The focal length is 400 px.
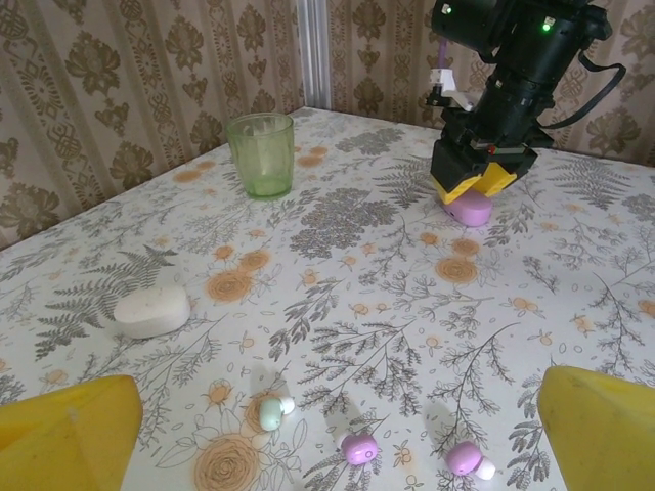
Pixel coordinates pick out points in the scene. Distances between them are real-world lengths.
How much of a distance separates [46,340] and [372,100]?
26.55 inches

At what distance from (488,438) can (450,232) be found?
0.234 metres

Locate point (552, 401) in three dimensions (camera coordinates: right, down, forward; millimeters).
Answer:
(49, 34, 87)

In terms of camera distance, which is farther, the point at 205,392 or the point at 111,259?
the point at 111,259

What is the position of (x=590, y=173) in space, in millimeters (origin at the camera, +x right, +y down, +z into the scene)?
(351, -99, 535)

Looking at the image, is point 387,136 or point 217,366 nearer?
point 217,366

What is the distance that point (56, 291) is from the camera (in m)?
0.389

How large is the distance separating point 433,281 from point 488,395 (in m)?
0.122

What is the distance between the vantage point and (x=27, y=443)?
0.203 ft

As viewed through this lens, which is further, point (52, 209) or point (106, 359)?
point (52, 209)

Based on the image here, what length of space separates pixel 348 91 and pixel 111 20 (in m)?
0.451

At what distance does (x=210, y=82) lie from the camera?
64.0 cm

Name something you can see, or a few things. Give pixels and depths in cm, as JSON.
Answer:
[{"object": "pale green earbud", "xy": [270, 411], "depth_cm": 26.2}, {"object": "pink earbud", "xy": [358, 448], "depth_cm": 23.8}, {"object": "white oval case", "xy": [153, 312], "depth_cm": 32.4}]

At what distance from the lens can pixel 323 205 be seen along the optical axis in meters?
0.500

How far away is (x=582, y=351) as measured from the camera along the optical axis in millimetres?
304

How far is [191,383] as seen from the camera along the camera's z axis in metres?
0.298

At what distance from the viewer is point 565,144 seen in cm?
63.9

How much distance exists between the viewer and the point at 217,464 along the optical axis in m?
0.248
